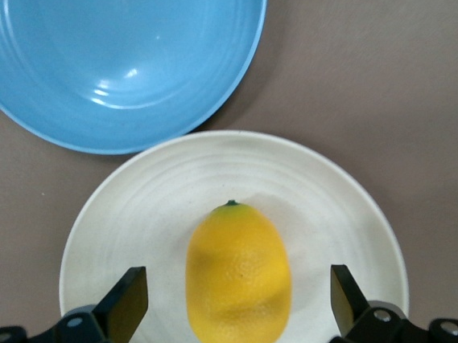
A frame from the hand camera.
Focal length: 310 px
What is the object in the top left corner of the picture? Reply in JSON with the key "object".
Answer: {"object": "blue plate or shallow bowl"}
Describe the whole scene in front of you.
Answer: A yellow lemon rests on a round white plate, between the two dark fingers of your gripper. A shiny blue plate or shallow bowl sits beside the white one at the upper left, and both are on a plain brownish-grey surface.
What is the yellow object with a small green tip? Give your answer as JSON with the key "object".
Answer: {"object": "lemon"}
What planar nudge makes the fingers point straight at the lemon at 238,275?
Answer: 0.0 centimeters left / 0.3 centimeters down
